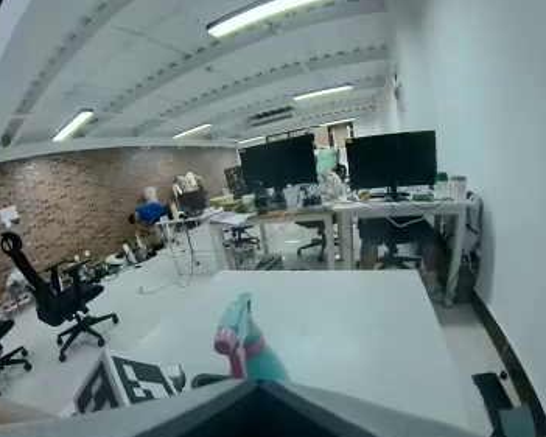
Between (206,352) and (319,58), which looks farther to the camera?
(319,58)

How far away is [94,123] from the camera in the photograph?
364.2cm

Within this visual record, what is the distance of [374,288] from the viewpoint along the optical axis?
0.514 m

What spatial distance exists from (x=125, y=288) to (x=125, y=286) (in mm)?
72

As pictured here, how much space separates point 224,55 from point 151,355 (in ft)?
11.143

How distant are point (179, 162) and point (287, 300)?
20.745 feet

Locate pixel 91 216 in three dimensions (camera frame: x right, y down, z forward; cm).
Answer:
(-348.1, -15.0, 384.0)

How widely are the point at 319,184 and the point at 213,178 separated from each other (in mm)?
3873

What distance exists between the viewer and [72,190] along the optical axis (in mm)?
3567

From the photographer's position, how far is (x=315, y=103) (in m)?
4.591

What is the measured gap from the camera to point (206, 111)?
4757mm

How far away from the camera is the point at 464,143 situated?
1.465 m

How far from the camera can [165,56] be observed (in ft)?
8.741

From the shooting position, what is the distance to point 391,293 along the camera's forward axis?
19.01 inches

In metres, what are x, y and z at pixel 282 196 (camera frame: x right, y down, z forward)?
(0.071, -0.167, 1.798)

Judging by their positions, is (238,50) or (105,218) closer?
(238,50)

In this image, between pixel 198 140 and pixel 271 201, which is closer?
pixel 271 201
